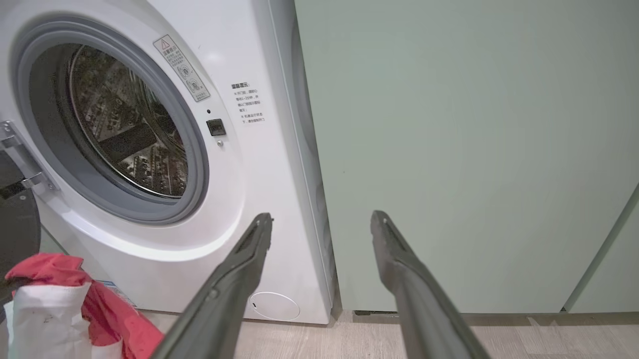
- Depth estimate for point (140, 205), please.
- about 48.2 centimeters
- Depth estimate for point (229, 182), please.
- about 38.0 centimeters
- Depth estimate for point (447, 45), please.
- about 24.2 centimeters
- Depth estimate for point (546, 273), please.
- about 38.2 centimeters
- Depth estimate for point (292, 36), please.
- about 26.2 centimeters
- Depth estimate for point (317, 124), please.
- about 30.0 centimeters
